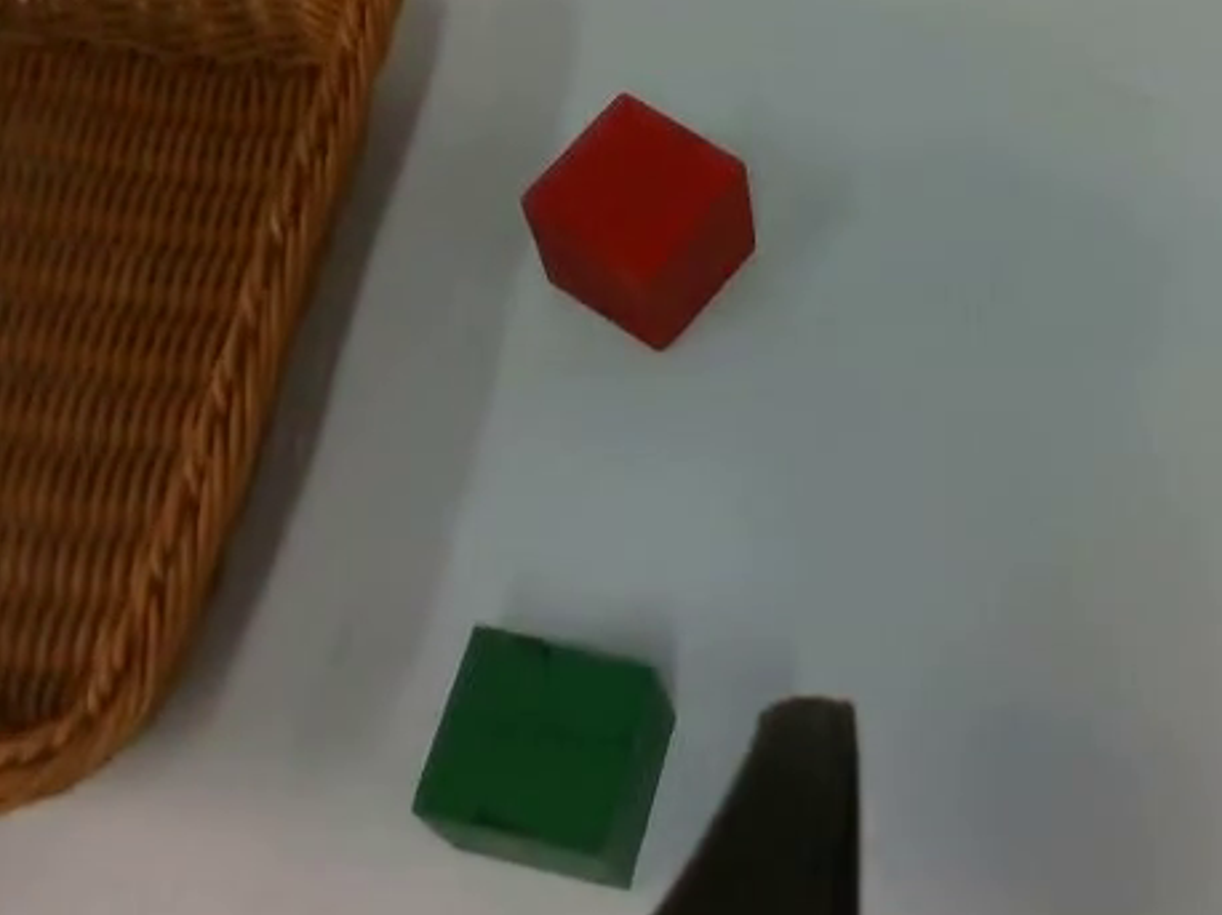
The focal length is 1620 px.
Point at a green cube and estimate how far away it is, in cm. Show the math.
Location: (542, 750)
Opposite edges: (442, 724), (659, 783)
Size in pixels = sqrt((659 - 442)^2 + (783 - 724)^2) = 225 px
Physical size ≈ 6.1 cm
Distance from the camera = focal length * physical size / size in pixels = 1620 * 6.1 / 225 = 43.9 cm
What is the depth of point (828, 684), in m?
0.465
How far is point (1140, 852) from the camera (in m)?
0.440
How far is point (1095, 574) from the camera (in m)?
0.477
